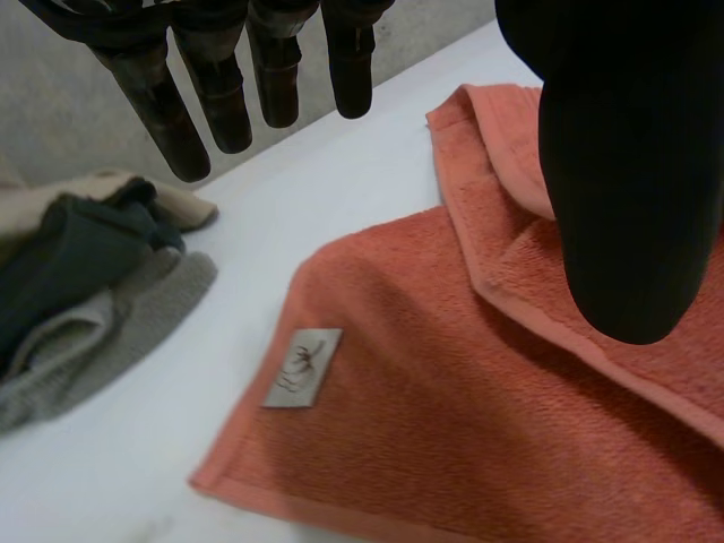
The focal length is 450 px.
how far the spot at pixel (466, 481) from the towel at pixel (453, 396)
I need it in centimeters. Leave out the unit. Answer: 3.7
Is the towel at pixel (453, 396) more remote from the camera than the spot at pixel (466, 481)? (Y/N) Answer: Y
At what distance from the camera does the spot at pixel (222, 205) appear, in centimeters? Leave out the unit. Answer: 55.9
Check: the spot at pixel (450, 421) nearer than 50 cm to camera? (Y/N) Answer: Y
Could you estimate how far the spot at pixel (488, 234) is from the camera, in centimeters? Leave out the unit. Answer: 25.9
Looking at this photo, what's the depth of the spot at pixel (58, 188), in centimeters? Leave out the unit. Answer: 37.3
